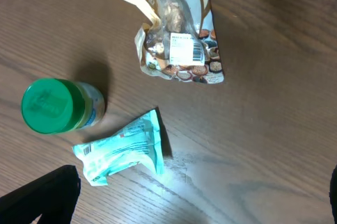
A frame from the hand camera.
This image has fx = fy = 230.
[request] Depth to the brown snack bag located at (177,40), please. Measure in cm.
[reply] It's roughly 29.2cm from the lens.
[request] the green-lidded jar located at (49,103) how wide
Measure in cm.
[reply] It measures about 6.1cm.
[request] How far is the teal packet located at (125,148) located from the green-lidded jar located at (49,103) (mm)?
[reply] It's about 103mm.
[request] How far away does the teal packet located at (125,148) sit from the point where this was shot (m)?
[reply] Looks like 0.286m.
